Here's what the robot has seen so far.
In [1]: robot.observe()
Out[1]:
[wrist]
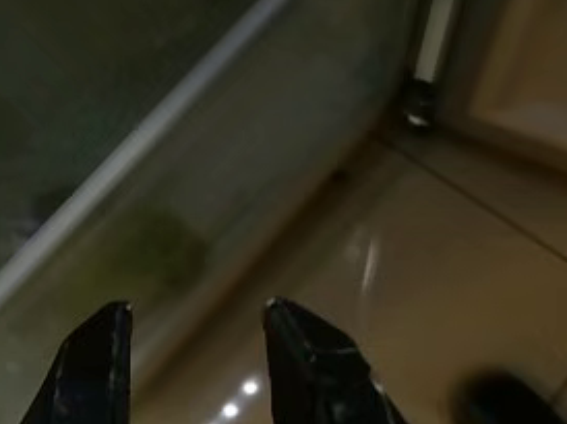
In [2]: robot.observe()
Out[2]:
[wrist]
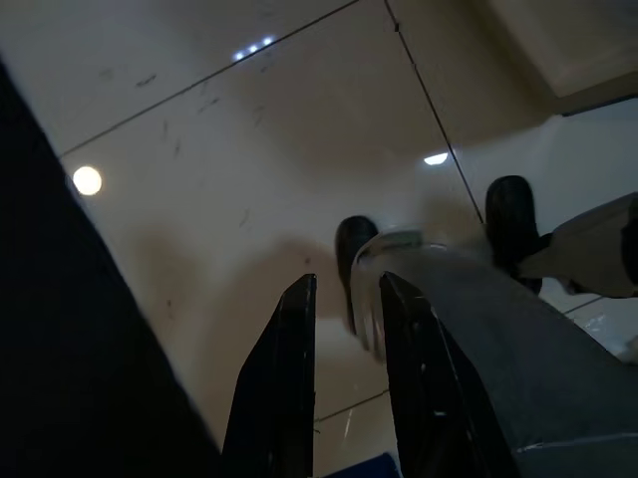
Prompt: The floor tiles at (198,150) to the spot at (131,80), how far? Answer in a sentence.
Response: I'd say 15.2 cm.

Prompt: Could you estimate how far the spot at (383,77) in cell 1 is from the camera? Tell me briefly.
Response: Estimated at 74.4 cm.

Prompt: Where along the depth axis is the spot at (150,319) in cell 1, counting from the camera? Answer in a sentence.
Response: That's 64.6 cm.

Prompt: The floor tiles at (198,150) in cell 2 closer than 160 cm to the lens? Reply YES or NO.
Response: YES

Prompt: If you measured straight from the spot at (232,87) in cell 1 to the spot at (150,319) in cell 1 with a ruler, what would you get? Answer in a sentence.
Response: They're about 21.1 cm apart.

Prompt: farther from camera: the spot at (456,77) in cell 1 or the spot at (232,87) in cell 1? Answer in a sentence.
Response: It's the spot at (456,77) in cell 1.

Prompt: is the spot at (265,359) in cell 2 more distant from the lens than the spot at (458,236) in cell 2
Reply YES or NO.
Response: NO

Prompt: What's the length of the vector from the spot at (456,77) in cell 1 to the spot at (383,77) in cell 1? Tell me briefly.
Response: About 5.9 cm, straight-line.

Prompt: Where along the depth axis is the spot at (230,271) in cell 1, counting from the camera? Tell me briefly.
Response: Estimated at 73.0 cm.

